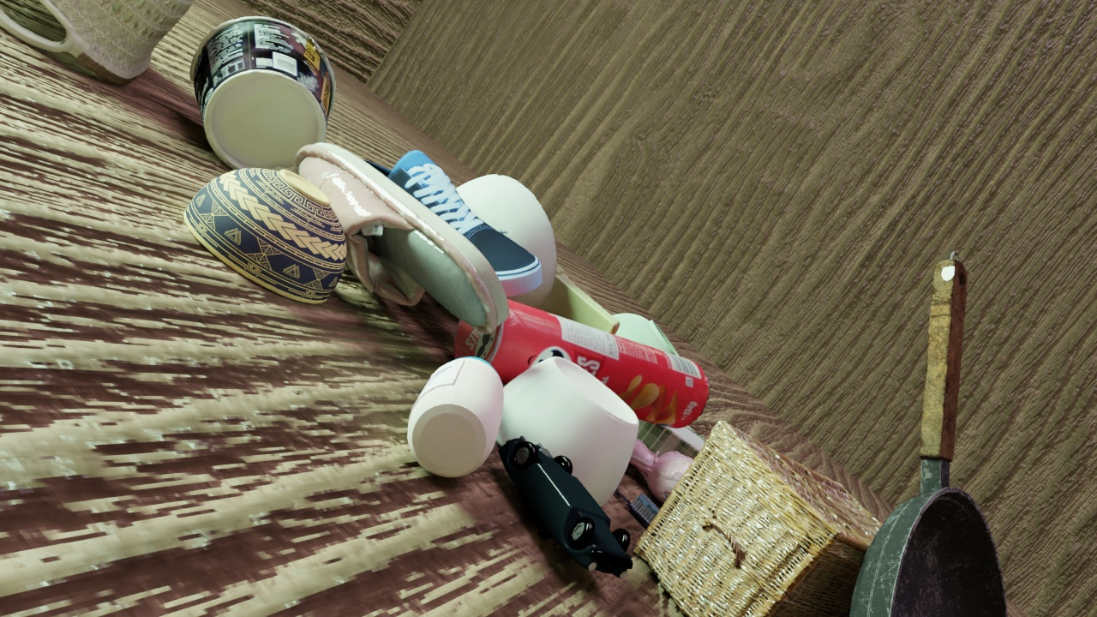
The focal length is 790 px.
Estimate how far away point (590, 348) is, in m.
0.651
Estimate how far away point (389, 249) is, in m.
0.602
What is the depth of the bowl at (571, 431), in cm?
58.6
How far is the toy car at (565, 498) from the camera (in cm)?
47.2
